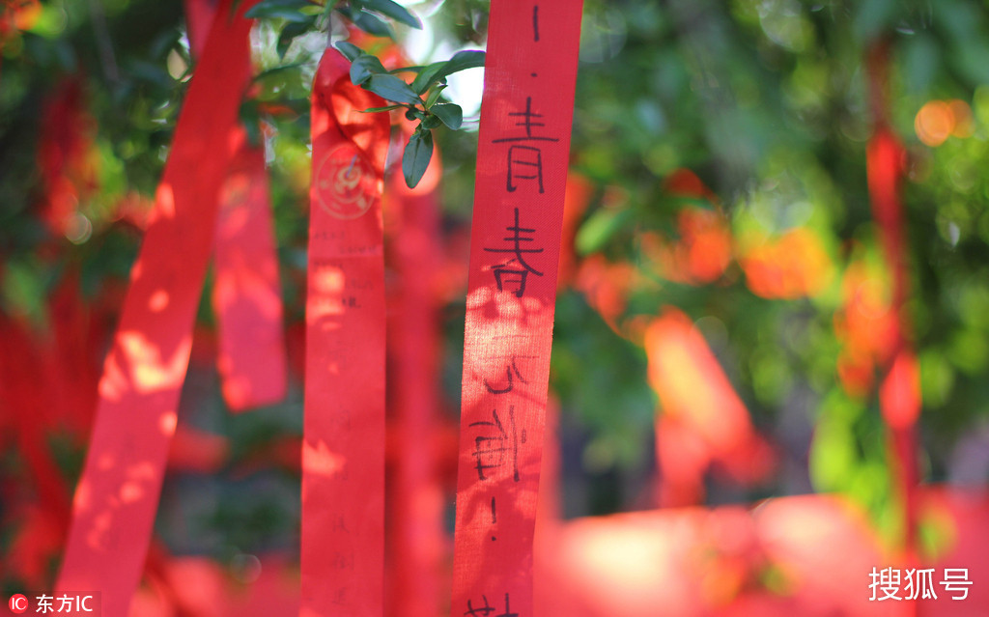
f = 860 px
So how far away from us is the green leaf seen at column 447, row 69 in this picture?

13.4 inches.

